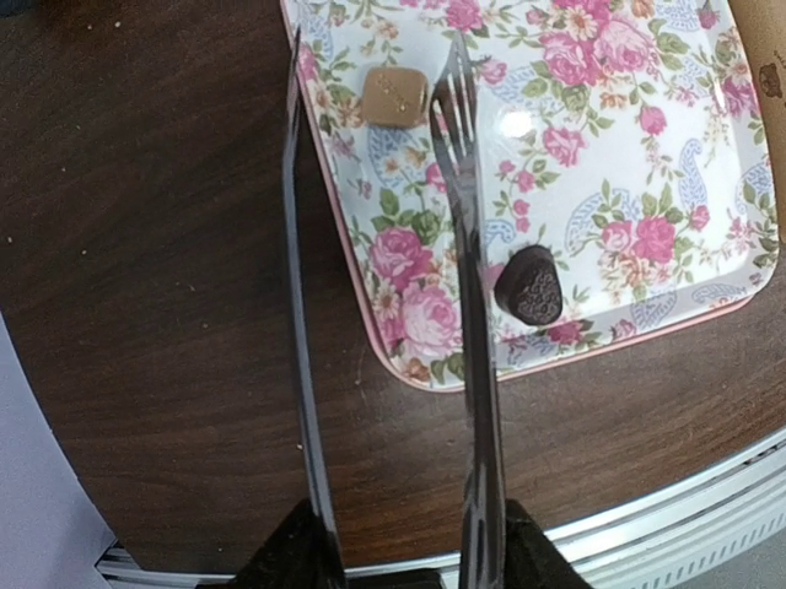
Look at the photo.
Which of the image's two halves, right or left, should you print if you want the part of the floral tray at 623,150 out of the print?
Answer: left
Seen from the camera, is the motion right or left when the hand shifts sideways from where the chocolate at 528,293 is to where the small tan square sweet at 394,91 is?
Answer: left
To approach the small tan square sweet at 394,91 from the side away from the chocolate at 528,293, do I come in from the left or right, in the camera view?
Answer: left
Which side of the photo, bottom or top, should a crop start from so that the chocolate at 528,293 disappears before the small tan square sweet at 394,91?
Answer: bottom
